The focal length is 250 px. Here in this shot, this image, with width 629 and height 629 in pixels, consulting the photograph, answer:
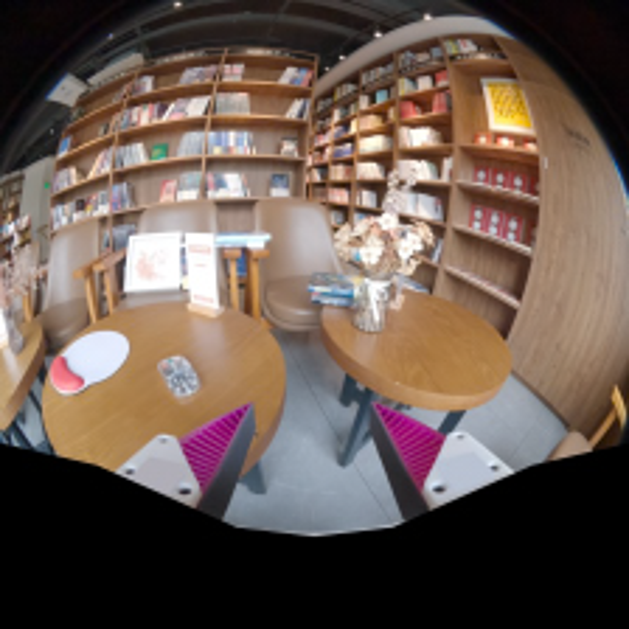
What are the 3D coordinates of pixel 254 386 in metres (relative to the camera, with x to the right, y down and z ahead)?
(-0.106, 0.128, 0.411)

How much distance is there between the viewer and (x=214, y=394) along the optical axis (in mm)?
379

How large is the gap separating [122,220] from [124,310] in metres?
1.91

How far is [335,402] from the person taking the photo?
1104mm

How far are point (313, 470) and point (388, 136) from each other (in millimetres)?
3219

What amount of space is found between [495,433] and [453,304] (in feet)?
2.60

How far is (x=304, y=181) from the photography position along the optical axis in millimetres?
2012

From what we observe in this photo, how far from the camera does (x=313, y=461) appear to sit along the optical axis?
2.637 ft

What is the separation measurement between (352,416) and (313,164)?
15.259ft

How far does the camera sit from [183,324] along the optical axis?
0.57m

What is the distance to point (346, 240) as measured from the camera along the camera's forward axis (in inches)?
20.61

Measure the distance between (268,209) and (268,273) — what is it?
0.35 metres

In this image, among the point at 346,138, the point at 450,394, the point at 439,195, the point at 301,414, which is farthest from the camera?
the point at 346,138

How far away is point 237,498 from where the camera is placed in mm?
618

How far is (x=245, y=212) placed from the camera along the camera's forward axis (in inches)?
85.49

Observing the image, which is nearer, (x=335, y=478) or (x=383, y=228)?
(x=383, y=228)

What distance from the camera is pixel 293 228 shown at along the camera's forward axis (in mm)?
1284

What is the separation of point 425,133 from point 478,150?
636mm

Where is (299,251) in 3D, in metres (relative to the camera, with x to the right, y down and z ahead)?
(-0.085, -0.336, 1.304)

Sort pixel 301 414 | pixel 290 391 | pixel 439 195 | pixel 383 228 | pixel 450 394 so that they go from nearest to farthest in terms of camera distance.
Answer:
pixel 450 394 → pixel 383 228 → pixel 301 414 → pixel 290 391 → pixel 439 195

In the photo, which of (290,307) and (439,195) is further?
(439,195)

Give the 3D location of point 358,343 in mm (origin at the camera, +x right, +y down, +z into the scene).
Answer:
(102, 72, 569)

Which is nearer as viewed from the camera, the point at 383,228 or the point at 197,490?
the point at 197,490
